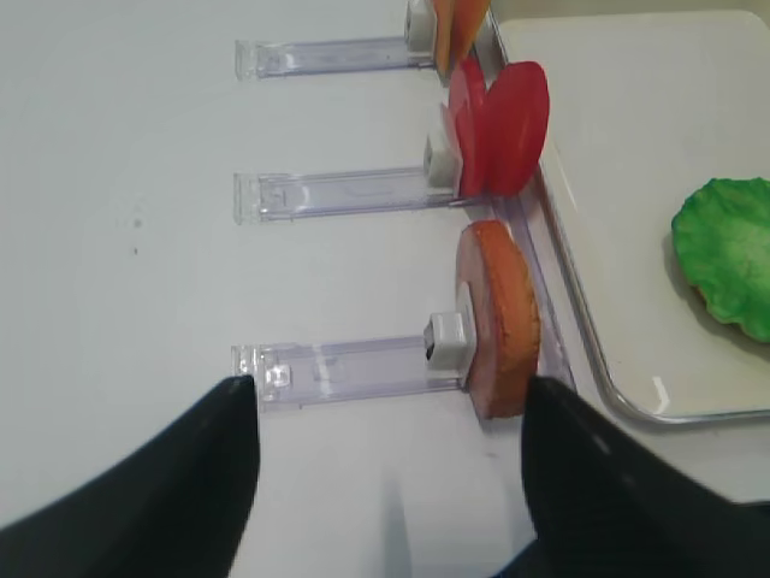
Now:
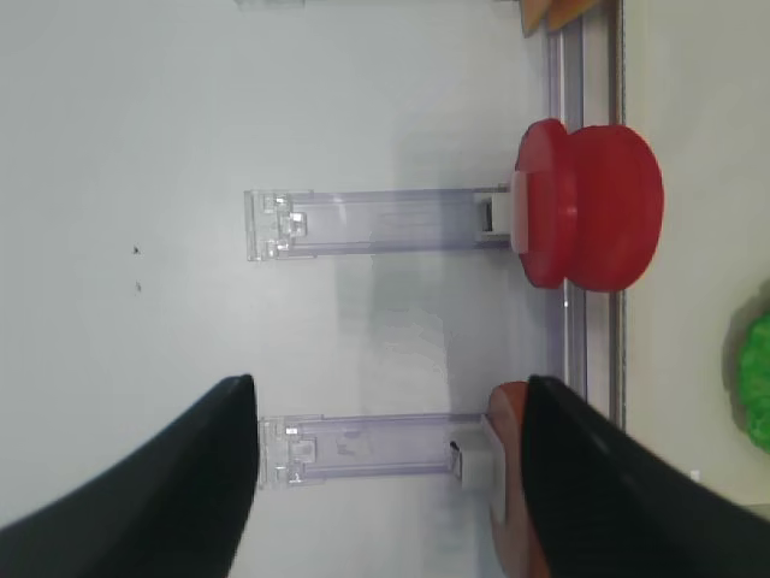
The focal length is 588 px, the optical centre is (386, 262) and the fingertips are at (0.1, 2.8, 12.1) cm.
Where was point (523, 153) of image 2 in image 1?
[451, 95]
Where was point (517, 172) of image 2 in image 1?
[448, 107]
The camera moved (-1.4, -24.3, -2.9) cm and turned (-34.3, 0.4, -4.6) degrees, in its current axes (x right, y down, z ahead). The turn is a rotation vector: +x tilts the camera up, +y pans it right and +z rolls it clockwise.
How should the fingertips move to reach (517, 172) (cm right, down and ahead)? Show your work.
Same point in image 1: (448, 107)
Lens distortion: small
Without the rotation = (448, 107) rotated by (34.3, -0.4, 4.6) degrees = (509, -405)
Disparity in y = -405 - 172 = -577 px
Pixels from centre = -405 - 262 = -667 px
Depth = (focal length · move down - pixels from centre · move ahead) / disparity = (588 · (-24.3) - (-667) · (-2.9)) / (-577) = (-14288.4 - 1934.3) / (-577) = -16222.7 / (-577) = 28.1 cm
Right of the camera = (x - centre x) · depth / focal length = (517 - 386) · 28.1 / 588 = 6.3 cm
Down from the camera = (y - centre y) · depth / focal length = (172 - 262) · 28.1 / 588 = -4.3 cm
Offset = (right, down, depth) - fingertips = (6.3, -4.3, 28.1) - (0.1, 2.8, 12.1) = (6.2, -7.1, 16.0) cm
Between the fingers? no
